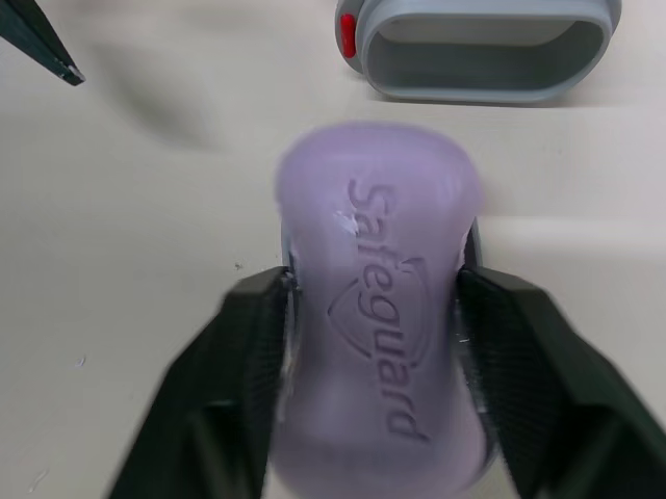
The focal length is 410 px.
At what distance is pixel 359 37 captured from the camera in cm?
12.9

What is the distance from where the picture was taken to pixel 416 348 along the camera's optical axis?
8.5cm

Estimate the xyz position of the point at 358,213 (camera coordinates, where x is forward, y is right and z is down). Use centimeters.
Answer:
(8.9, 0.5, -0.8)

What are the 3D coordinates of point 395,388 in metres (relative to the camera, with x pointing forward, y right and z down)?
(0.083, 0.012, 0.028)

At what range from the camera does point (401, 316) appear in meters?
0.086

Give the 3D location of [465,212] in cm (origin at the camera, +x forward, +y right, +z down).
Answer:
(9.5, 3.1, -0.9)

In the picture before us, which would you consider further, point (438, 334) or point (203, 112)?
point (203, 112)

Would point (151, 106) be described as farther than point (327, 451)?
Yes

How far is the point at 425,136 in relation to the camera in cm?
9.9

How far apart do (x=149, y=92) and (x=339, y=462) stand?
0.516 feet

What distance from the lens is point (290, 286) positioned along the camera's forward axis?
0.309 feet

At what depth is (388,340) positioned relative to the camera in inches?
3.36

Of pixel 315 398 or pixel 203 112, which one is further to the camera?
pixel 203 112

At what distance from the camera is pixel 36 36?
115mm

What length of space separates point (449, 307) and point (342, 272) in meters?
0.025

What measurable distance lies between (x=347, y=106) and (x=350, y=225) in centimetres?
8.5

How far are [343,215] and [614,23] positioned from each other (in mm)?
100

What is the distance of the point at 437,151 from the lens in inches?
3.77

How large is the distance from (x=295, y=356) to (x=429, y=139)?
60mm

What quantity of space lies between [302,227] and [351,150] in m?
0.021

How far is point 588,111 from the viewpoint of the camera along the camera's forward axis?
14.8 cm
